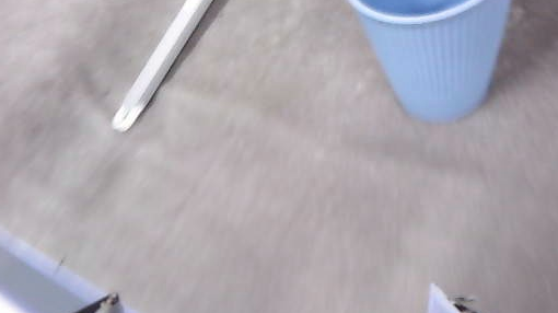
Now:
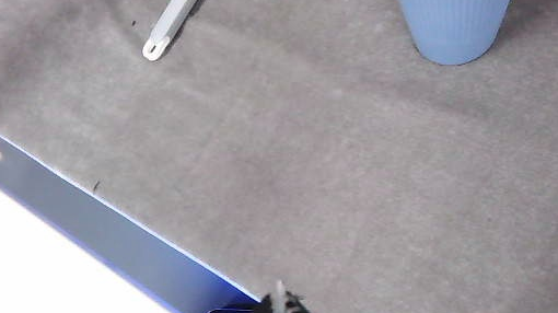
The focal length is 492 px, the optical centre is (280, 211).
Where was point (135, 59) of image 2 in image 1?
[105, 130]
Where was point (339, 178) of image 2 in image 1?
[324, 249]
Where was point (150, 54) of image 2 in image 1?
[122, 123]
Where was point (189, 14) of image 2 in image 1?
[163, 82]
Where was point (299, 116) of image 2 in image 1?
[278, 182]
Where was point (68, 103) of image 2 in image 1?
[35, 176]
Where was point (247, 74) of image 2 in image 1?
[223, 140]
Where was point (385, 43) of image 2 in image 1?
[367, 102]
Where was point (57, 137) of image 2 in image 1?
[21, 213]
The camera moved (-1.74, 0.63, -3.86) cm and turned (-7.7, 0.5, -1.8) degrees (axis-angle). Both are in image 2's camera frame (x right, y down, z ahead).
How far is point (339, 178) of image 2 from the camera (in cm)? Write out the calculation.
Match in image 1: (324, 249)
Lens distortion: small
With the camera's turn undone = (324, 249) rotated by (7.7, -0.5, 1.8) degrees = (319, 184)
Parallax in x = 319 - 339 = -20 px
Pixels from centre = 319 - 280 = 39 px
Depth = (focal length * move right - pixels from centre * move ahead) / parallax = (492 * (-1.74) - 39 * (-3.86)) / (-20) = (-856.08 - (-150.54)) / (-20) = -705.54 / (-20) = 35.3 cm
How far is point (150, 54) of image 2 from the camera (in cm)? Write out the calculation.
Match in image 1: (122, 123)
Lens distortion: small
With the camera's turn undone = (122, 123) rotated by (7.7, -0.5, 1.8) degrees = (116, 47)
Parallax in x = 116 - 150 = -34 px
Pixels from centre = 116 - 280 = -164 px
Depth = (focal length * move right - pixels from centre * move ahead) / parallax = (492 * (-1.74) - (-164) * (-3.86)) / (-34) = (-856.08 - 633.04) / (-34) = -1489.12 / (-34) = 43.8 cm
